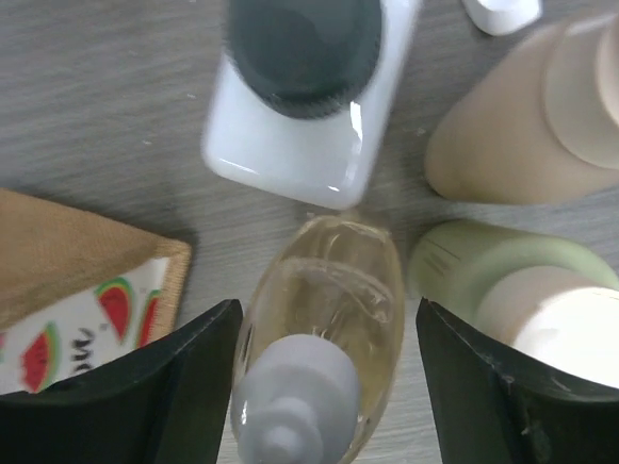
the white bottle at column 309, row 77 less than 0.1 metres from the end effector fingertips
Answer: yep
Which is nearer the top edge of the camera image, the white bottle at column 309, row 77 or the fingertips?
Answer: the white bottle at column 309, row 77
